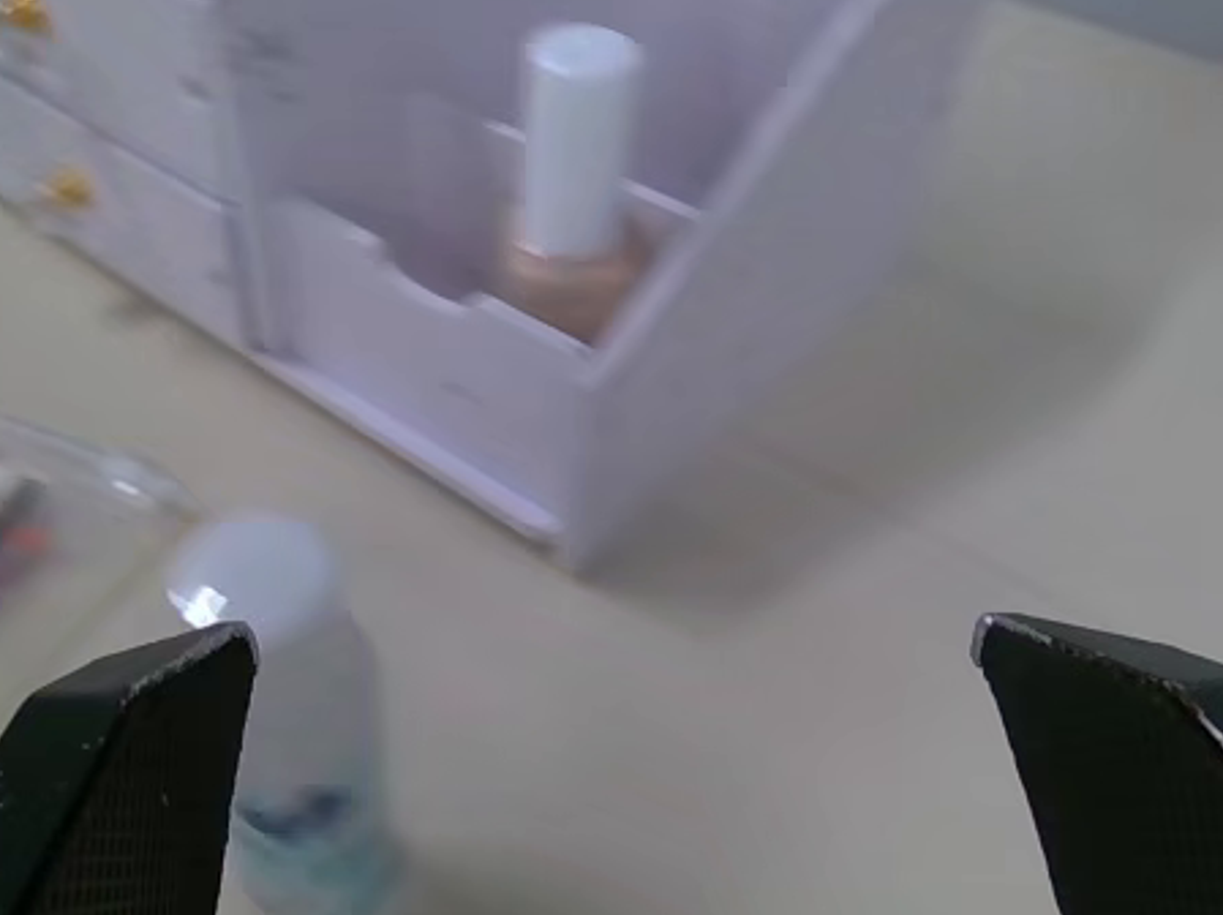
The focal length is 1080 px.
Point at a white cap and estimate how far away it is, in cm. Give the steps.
Location: (584, 69)
Opposite edges: (573, 258), (585, 24)
Size in the image = √((585 - 573)² + (258 - 24)²) = 234 px
Actual size ≈ 4.9 cm
Depth = focal length × actual size / size in the image = 1080 × 4.9 / 234 = 22.6 cm
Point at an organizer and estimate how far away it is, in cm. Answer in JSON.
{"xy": [257, 110], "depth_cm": 26.3}
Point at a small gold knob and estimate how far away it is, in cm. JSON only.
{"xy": [20, 9], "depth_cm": 29.1}
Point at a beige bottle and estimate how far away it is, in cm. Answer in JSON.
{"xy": [576, 254], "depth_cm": 24.9}
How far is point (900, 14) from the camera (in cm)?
25.4
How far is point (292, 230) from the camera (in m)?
0.280
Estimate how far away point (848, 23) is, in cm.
24.1
